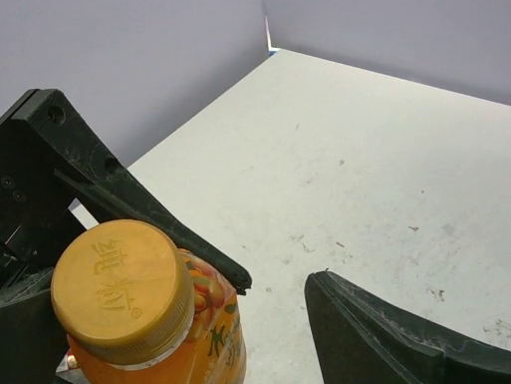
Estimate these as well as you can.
Identify the direction, left or right, in which the bottle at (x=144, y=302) must move to be horizontally centred in the picture.
right

Is the gold cap at (x=121, y=292) less than 5 cm in width?
yes

the spot where the gold cap at (x=121, y=292) is: what camera-relative move (left/right, up/down, forward/back) gets the bottle at (x=144, y=302) there?
left by 0.7 cm, up by 0.2 cm and forward by 0.3 cm

